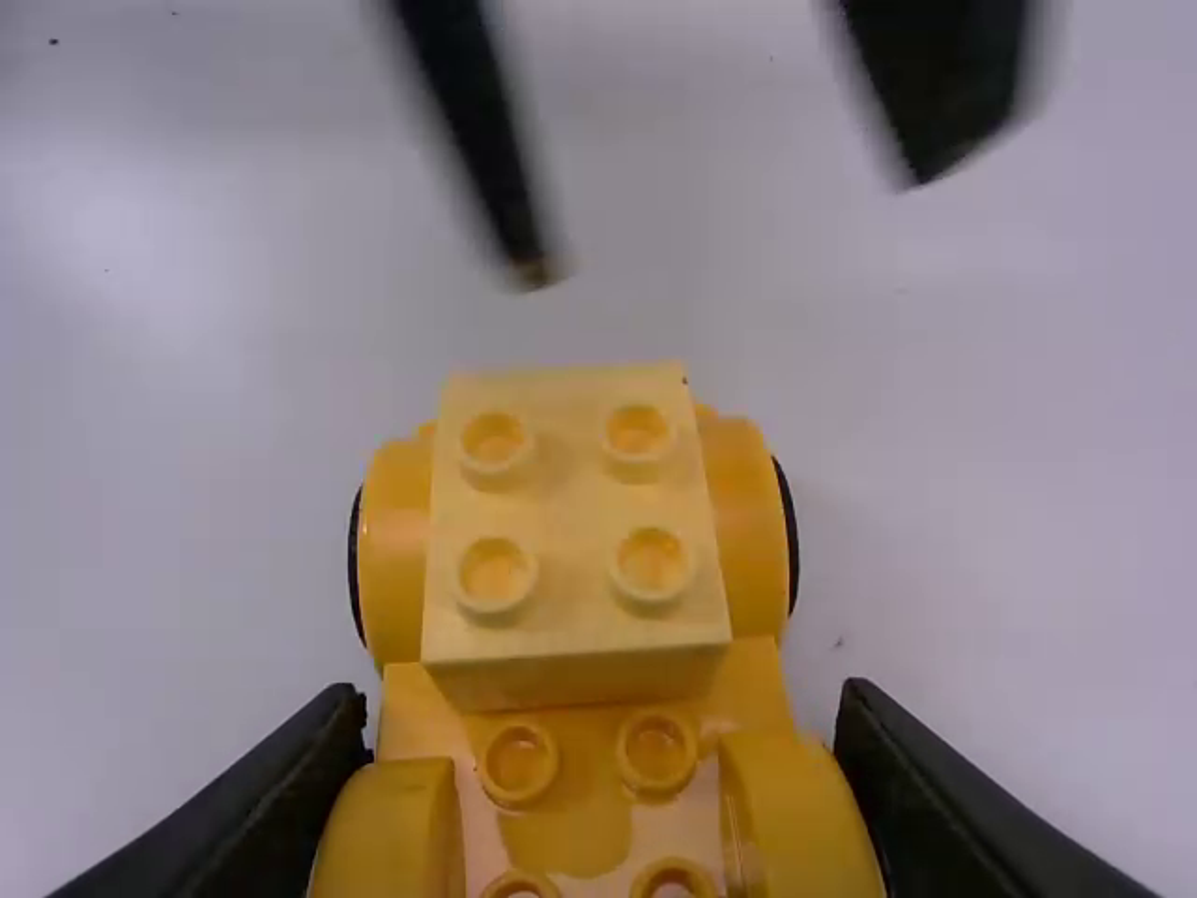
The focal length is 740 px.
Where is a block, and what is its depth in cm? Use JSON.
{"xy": [575, 580], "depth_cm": 7.5}
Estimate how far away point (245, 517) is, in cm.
13.3
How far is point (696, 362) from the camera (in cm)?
15.2
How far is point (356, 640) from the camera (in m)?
0.118
